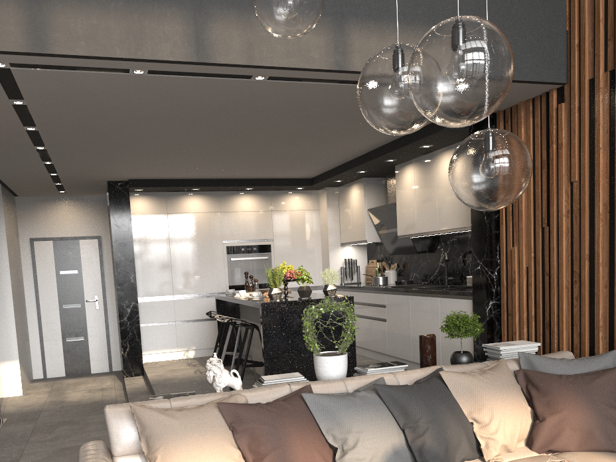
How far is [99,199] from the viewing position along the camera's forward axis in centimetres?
875

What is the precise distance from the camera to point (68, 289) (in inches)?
333

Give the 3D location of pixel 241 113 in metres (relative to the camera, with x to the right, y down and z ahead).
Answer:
(-0.51, -0.88, 4.65)

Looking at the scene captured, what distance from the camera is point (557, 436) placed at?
3052 mm

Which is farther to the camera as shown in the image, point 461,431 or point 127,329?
point 127,329

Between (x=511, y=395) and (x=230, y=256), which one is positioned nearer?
(x=511, y=395)

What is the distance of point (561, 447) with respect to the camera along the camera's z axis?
3.03 m

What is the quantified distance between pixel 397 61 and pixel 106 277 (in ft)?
25.8

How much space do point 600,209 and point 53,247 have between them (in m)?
7.21

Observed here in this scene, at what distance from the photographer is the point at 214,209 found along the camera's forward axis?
8.23 m

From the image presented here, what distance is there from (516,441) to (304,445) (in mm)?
1236

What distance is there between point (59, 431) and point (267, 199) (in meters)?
4.36

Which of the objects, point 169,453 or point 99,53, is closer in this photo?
point 169,453

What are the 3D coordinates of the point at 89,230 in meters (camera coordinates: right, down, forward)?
(-3.23, -0.01, 8.67)

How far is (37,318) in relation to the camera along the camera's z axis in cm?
832

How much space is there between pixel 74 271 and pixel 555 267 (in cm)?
672

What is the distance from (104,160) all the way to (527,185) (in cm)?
525

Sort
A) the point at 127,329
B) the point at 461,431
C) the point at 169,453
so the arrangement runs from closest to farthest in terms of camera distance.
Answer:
1. the point at 169,453
2. the point at 461,431
3. the point at 127,329

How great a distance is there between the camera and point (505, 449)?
3037mm

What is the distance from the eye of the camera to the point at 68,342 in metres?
8.41

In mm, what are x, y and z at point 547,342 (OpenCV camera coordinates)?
(1859, 860, 4471)

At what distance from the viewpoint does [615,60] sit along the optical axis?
158 inches

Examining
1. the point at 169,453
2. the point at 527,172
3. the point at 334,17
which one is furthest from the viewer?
the point at 334,17
